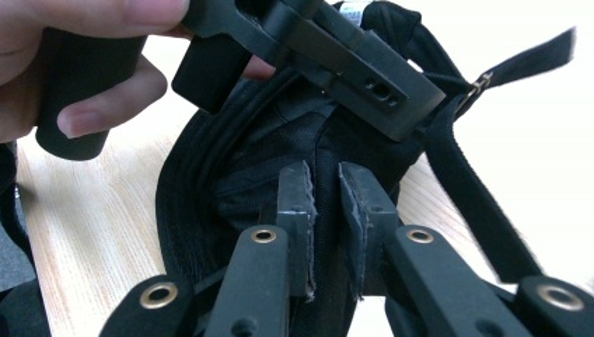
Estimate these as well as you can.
1. how far pixel 159,138 from pixel 322,260
In millimetres, please. Just the number.
185
2. how far pixel 495,24 from pixel 107,294
In millimetres, please. Just the number.
402
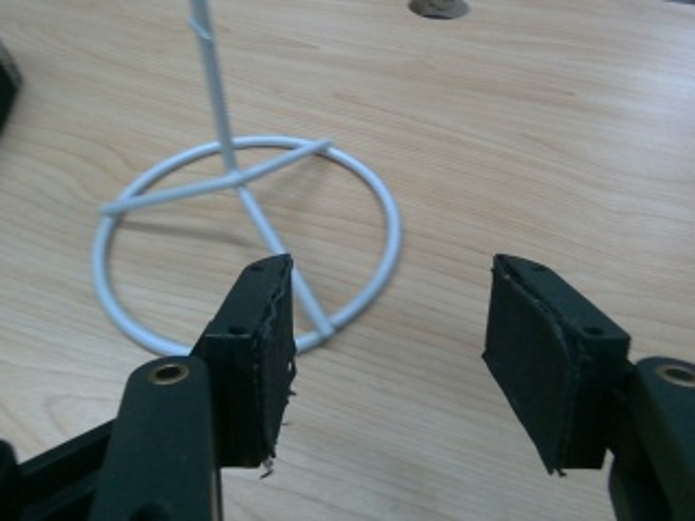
3. how far pixel 72,413 from pixel 446,439
In millimetres, please. Just the number.
126
4. how far pixel 311,420 from pixel 333,48
In millimetres, please. Just the number.
260
